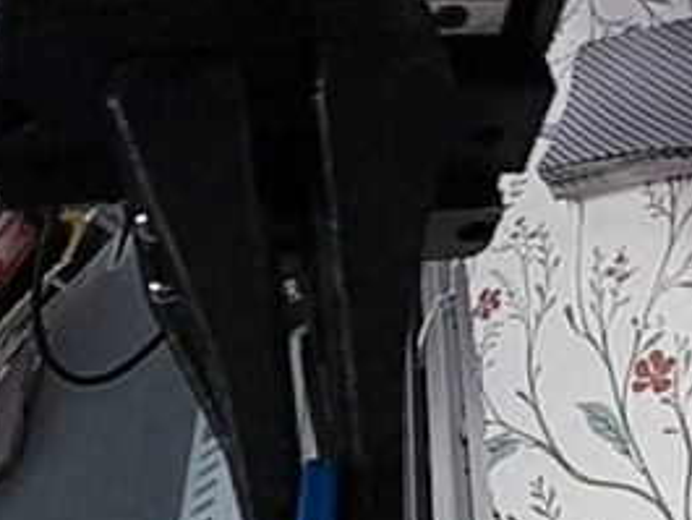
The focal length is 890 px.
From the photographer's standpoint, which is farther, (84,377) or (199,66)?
(84,377)

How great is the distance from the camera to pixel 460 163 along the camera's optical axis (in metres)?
0.167

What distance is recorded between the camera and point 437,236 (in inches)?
6.93

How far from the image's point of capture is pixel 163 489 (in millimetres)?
442

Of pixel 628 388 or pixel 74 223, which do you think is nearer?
pixel 628 388

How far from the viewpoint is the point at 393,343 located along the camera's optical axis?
0.118m

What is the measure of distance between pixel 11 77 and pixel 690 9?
316 mm

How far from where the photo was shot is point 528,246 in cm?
34.4

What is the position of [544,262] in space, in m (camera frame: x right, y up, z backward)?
(0.075, -0.001, -0.332)

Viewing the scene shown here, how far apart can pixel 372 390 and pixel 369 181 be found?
29 mm

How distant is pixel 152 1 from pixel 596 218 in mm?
231

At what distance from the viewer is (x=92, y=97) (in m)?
0.132

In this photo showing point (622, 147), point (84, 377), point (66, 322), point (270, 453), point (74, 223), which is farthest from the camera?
point (74, 223)

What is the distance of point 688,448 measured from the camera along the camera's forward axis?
0.236 meters

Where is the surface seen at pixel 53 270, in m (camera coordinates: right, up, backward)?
(-0.275, -0.008, -0.809)

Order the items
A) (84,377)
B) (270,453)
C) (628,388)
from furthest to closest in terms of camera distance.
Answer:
(84,377), (628,388), (270,453)

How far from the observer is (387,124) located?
0.411 feet

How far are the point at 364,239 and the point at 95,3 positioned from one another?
5.5 cm

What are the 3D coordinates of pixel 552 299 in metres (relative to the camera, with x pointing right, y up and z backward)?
(0.075, -0.014, -0.317)

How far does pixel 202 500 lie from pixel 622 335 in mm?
220

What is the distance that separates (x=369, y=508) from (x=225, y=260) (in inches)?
1.49

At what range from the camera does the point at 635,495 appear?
0.239m

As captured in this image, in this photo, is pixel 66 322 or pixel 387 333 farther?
pixel 66 322
